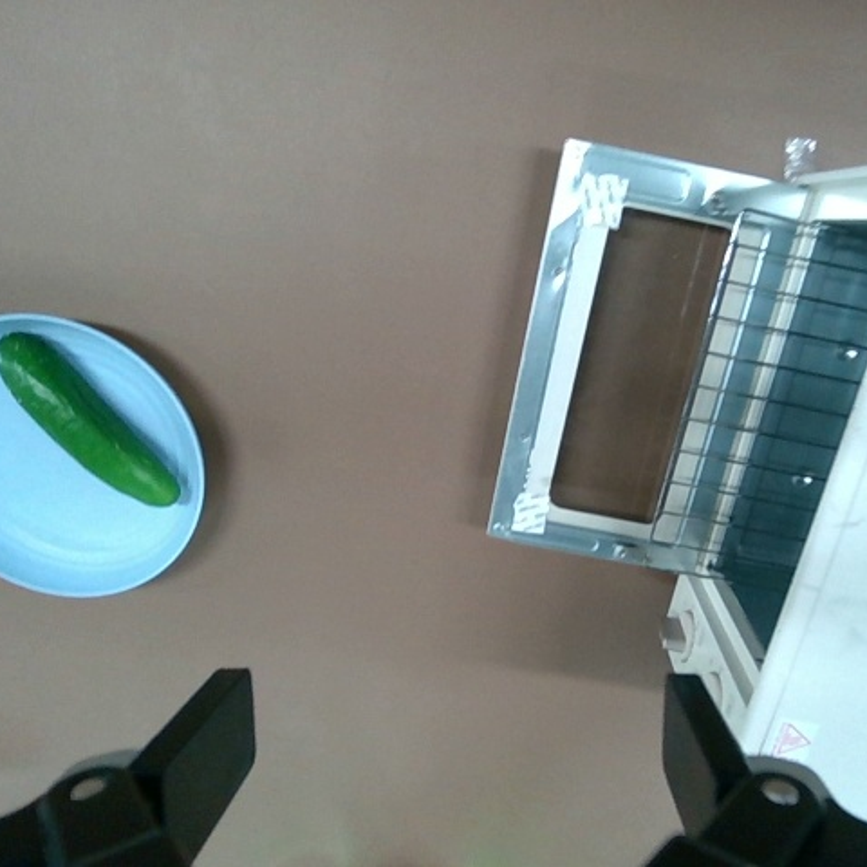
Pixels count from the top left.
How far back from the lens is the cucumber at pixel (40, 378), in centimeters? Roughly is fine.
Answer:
49
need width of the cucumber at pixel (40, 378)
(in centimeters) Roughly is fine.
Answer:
4
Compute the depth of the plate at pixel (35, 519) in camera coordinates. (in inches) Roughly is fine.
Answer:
22
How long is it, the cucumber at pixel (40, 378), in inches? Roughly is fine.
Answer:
6
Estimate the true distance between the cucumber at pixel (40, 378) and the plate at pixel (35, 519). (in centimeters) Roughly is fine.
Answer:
14
